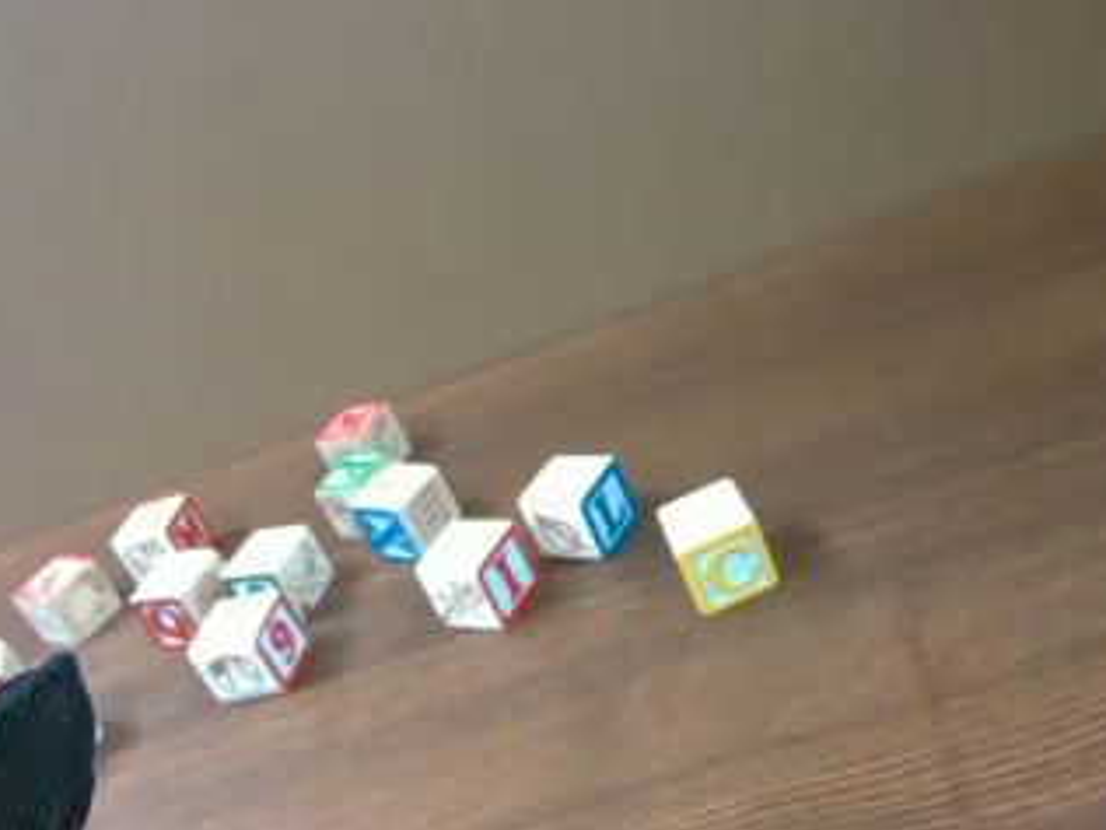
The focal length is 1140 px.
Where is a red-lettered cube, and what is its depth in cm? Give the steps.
Position in the image: (180, 590)
Endpoints: (151, 635), (202, 551)
Span in pixels = sqrt((202 - 151)^2 + (635 - 551)^2) = 98 px
Physical span ≈ 4.1 cm
Depth = focal length * physical span / span in pixels = 1140 * 4.1 / 98 = 47.7 cm
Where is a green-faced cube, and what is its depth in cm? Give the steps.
Position in the image: (281, 562)
Endpoints: (236, 553), (331, 577)
Span in pixels = sqrt((331 - 236)^2 + (577 - 553)^2) = 98 px
Physical span ≈ 4.1 cm
Depth = focal length * physical span / span in pixels = 1140 * 4.1 / 98 = 47.7 cm
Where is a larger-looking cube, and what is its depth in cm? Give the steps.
Position in the image: (708, 527)
Endpoints: (694, 491), (743, 600)
Span in pixels = sqrt((743 - 694)^2 + (600 - 491)^2) = 120 px
Physical span ≈ 4.0 cm
Depth = focal length * physical span / span in pixels = 1140 * 4.0 / 120 = 38.0 cm
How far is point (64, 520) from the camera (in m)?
0.669
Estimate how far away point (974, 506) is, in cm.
39.2
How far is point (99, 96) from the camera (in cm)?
57.4
